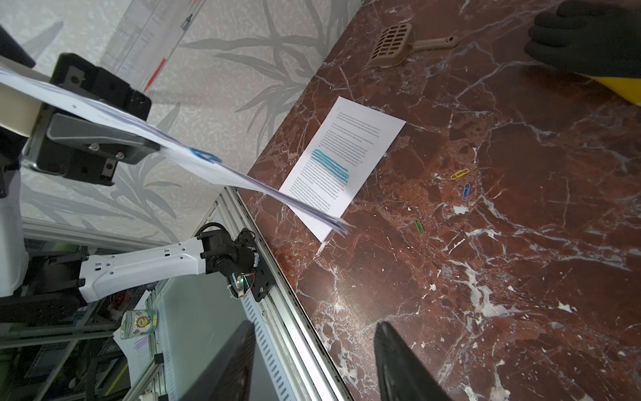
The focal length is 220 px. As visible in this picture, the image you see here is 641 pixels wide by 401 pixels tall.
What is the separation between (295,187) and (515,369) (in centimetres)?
49.6

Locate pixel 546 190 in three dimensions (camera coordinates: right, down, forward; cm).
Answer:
(32.4, -1.5, 31.2)

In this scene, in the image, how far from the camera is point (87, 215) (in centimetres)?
64.0

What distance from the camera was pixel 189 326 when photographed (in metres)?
0.698

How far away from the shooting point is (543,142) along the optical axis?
1.079 feet

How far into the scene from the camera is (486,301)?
1.036 feet

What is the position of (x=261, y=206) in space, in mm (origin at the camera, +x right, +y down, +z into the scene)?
(-153, 11, 666)

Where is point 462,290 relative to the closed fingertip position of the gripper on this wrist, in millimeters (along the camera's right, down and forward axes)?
(221, 72, 239)

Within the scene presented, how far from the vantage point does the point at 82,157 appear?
0.700ft

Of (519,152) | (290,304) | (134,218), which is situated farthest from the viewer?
(134,218)

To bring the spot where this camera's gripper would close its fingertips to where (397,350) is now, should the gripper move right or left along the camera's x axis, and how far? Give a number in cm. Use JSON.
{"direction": "right", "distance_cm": 2.7}

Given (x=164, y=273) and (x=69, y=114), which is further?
(x=164, y=273)

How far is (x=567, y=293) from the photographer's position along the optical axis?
0.275m

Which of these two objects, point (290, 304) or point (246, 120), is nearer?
point (290, 304)

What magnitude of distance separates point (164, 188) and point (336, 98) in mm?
587

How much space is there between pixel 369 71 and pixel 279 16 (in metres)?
0.297

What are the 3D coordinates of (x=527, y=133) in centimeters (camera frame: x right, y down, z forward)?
(32.6, -9.7, 34.2)

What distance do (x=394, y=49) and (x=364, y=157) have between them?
0.241 meters

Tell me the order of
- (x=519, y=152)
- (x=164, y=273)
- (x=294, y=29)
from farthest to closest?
(x=294, y=29), (x=164, y=273), (x=519, y=152)

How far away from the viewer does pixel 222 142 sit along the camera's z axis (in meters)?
0.729

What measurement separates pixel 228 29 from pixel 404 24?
0.432m

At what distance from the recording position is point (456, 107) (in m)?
0.415

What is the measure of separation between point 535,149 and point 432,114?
0.166 metres

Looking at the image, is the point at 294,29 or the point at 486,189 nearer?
the point at 486,189

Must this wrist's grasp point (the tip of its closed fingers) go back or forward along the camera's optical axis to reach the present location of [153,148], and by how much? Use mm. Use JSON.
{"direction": "forward", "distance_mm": 95}

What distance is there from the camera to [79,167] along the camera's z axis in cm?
21.3

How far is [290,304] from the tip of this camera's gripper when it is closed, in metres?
0.443
